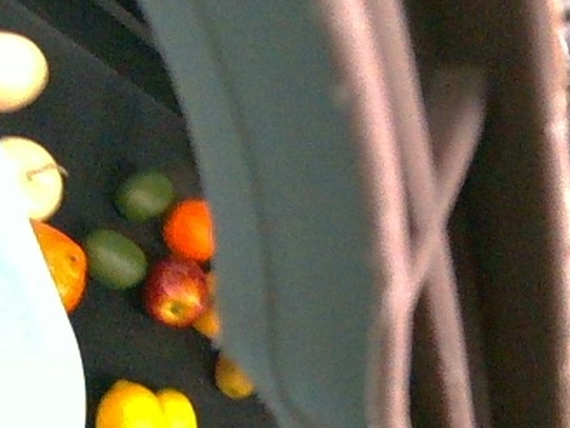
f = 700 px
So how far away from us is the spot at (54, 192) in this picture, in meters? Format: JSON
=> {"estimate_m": 0.642}
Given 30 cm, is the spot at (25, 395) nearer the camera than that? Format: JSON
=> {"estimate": true}
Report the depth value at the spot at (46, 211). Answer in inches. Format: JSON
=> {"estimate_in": 24.9}
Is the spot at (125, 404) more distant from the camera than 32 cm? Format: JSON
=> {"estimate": true}
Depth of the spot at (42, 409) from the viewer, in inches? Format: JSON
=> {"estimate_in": 9.3}
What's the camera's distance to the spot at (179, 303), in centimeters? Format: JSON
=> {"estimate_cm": 74.6}
